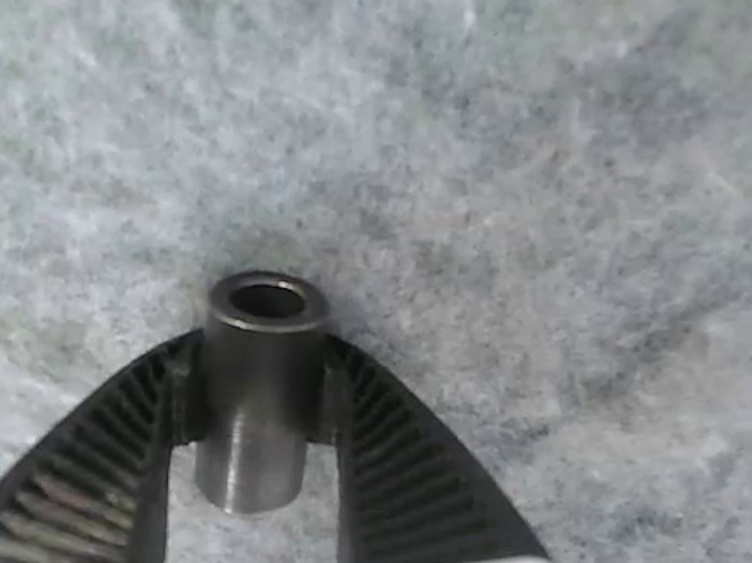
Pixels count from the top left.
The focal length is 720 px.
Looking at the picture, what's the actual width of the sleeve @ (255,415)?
About 0.019 m.

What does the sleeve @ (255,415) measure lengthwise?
I'd put the sleeve @ (255,415) at 0.037 m.

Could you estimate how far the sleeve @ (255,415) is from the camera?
The sleeve @ (255,415) sits about 0.106 m away.

